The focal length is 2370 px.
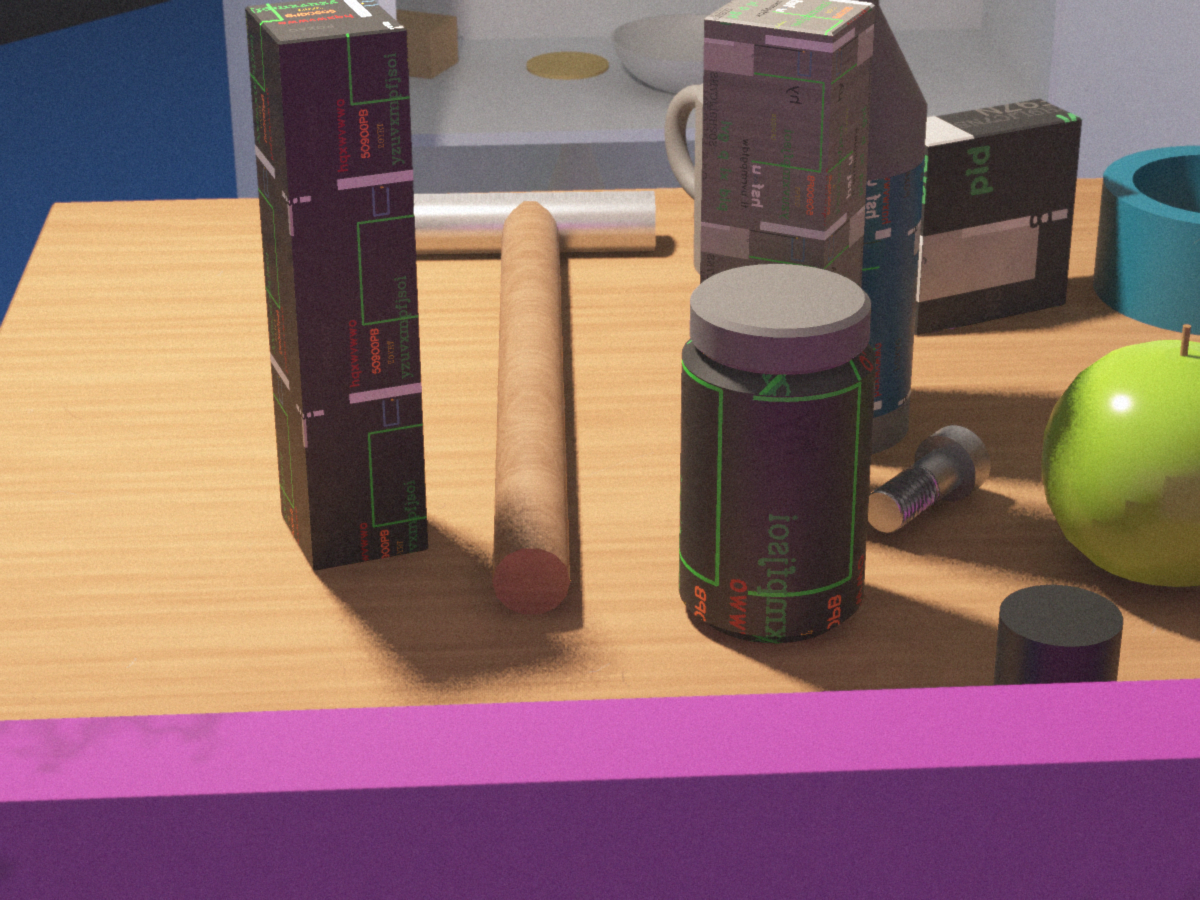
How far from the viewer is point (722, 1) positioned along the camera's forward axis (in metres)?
2.523

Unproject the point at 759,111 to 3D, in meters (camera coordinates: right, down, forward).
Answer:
(0.051, -0.109, 0.763)

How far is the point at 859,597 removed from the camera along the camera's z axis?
0.757 meters

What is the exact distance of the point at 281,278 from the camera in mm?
764

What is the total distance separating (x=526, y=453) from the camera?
0.816m

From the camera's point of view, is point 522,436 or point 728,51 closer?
point 728,51

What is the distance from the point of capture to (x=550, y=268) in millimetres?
977

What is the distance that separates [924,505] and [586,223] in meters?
0.280

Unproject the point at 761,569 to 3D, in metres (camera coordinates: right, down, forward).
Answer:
(0.050, 0.037, 0.733)

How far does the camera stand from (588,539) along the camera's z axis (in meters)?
0.813

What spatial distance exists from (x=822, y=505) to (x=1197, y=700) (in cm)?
39.1

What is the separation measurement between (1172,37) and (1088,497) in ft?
4.830

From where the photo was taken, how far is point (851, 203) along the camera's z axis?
789mm

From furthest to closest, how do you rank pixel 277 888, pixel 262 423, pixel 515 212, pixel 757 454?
pixel 515 212 → pixel 262 423 → pixel 757 454 → pixel 277 888

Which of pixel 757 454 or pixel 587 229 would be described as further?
pixel 587 229

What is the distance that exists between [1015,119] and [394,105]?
1.061ft

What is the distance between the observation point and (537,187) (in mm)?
2604
